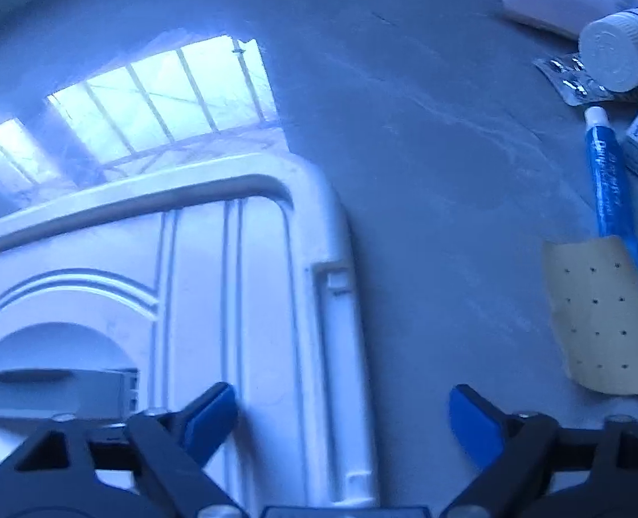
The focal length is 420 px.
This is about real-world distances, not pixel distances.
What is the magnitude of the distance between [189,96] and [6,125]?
0.23m

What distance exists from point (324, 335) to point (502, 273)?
8.4 cm

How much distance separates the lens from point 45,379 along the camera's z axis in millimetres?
173

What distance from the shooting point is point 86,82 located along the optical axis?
0.31 meters

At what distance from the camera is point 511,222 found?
186mm

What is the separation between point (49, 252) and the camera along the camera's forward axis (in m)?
0.21

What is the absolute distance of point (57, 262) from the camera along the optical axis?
0.20 metres

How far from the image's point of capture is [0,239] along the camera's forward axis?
0.22 m

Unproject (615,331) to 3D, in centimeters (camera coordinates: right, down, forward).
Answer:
(12.7, 2.9, 14.8)

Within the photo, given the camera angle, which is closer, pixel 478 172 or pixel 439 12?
pixel 478 172

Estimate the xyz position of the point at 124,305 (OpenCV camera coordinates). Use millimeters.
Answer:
(-91, 20, 183)

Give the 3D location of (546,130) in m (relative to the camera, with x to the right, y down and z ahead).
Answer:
(0.128, -0.076, 0.210)

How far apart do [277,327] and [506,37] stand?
0.841 ft

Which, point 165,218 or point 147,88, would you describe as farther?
point 147,88

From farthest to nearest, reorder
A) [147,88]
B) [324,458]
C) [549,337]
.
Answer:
1. [147,88]
2. [549,337]
3. [324,458]

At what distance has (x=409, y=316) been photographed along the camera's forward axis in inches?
6.82

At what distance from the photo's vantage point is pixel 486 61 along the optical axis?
0.799 ft

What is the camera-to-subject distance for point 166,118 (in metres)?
0.26

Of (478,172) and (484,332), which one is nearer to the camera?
(484,332)

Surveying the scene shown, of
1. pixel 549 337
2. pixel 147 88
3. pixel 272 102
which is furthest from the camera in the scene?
pixel 147 88

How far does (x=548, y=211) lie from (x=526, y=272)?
3.8 cm

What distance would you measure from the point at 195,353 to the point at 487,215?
14.5 cm

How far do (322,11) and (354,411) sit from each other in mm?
293
